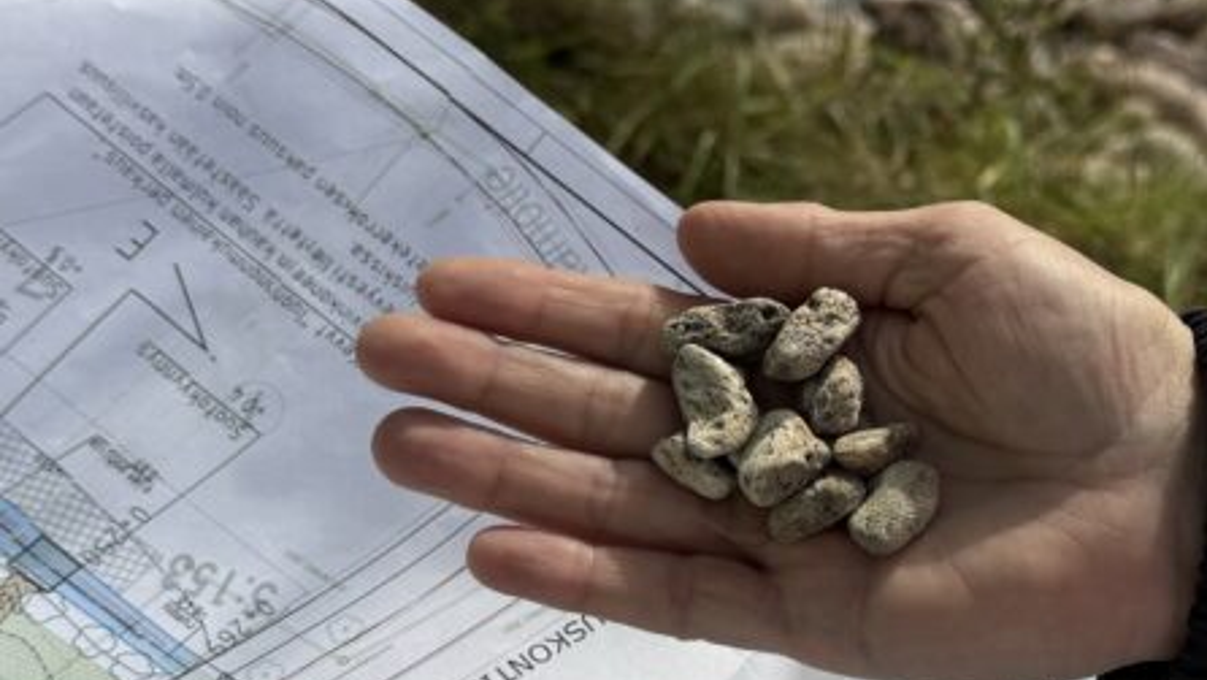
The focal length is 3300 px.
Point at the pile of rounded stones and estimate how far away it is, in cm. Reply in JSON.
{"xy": [791, 434], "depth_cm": 68.8}
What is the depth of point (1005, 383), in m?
0.706
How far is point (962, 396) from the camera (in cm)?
71.5
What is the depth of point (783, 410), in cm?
70.1
